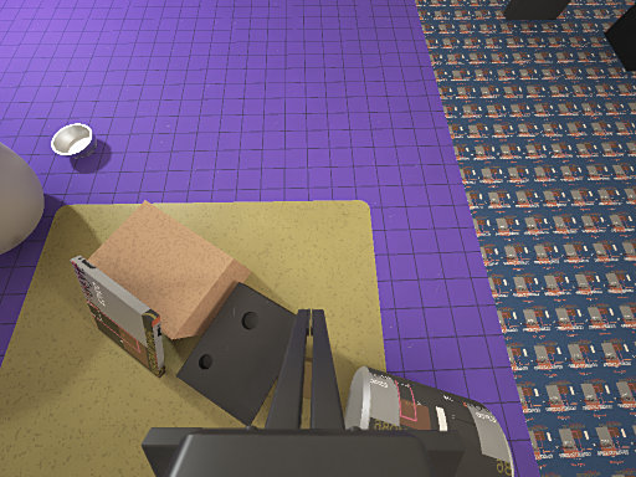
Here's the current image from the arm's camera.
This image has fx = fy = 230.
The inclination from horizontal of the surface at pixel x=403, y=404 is 40°.
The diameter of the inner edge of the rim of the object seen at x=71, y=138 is 0.046m.
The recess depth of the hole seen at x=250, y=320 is 0.010m.
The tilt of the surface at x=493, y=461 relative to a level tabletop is 13°.
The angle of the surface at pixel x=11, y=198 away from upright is 5°.
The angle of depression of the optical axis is 72°.
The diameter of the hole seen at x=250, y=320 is 0.017m.
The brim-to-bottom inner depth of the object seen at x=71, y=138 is 0.013m.
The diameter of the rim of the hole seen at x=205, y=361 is 0.013m.
